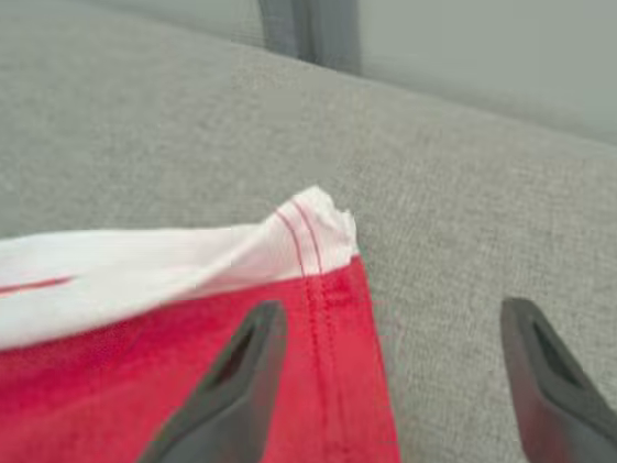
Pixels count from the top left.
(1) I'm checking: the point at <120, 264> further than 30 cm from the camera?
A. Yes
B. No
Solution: B
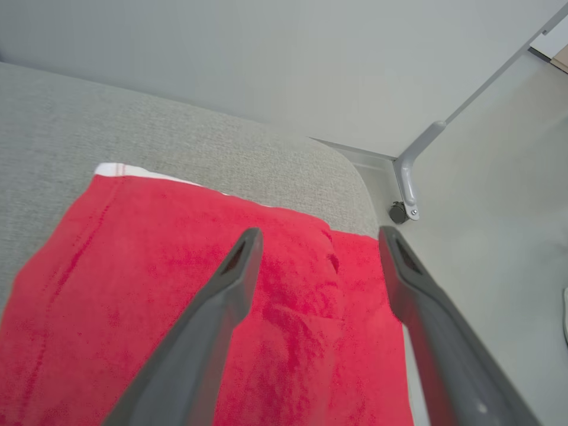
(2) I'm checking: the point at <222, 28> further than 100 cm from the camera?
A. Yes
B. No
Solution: B
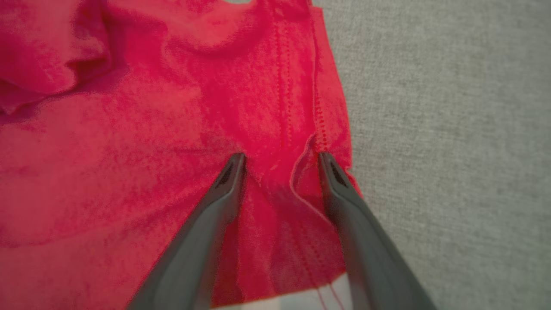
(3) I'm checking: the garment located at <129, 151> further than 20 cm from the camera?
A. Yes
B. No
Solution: B
